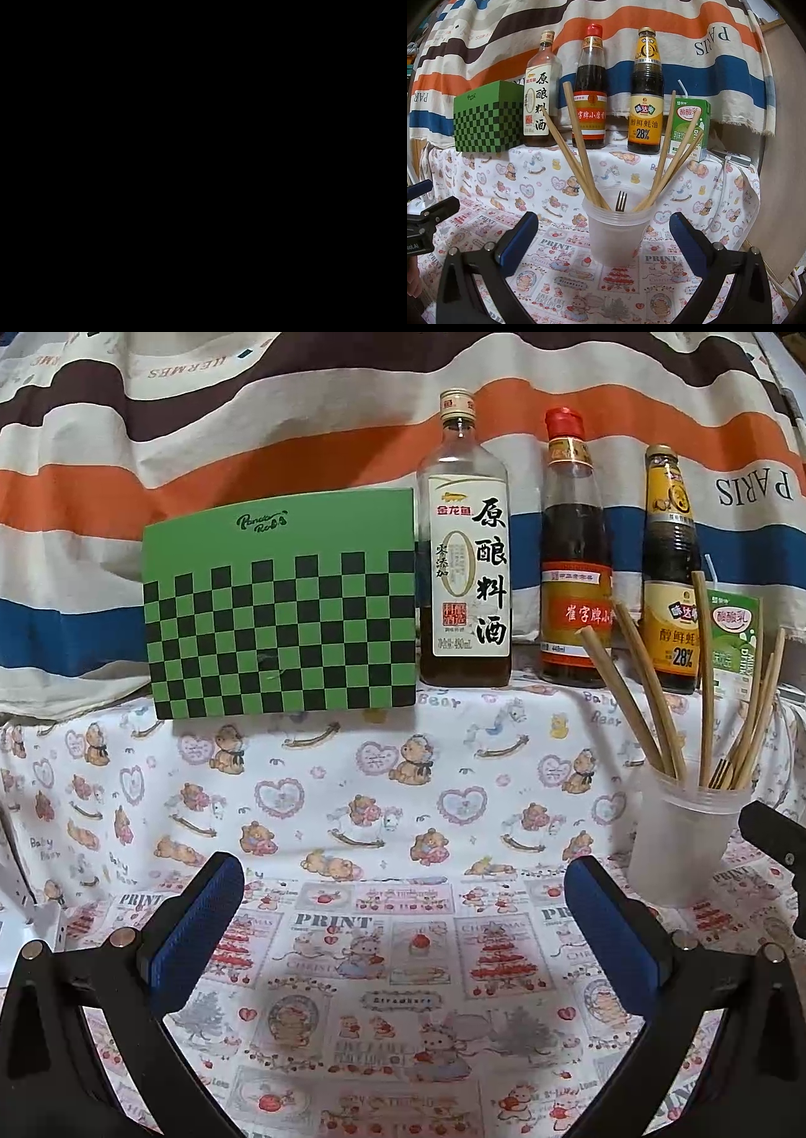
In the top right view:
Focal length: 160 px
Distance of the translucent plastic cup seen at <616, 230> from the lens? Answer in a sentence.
Judging by eye, the translucent plastic cup seen at <616, 230> is 16.2 centimeters from the camera.
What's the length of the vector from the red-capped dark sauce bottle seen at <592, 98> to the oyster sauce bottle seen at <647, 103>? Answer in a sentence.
The red-capped dark sauce bottle seen at <592, 98> and the oyster sauce bottle seen at <647, 103> sit about 9.2 centimeters from each other.
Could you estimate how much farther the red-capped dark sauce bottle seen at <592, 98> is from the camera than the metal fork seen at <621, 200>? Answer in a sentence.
Relative to the camera, the red-capped dark sauce bottle seen at <592, 98> is deeper than the metal fork seen at <621, 200> by 6.8 centimeters.
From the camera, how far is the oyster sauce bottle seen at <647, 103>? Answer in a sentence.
The image puts the oyster sauce bottle seen at <647, 103> at a depth of 22.9 centimeters.
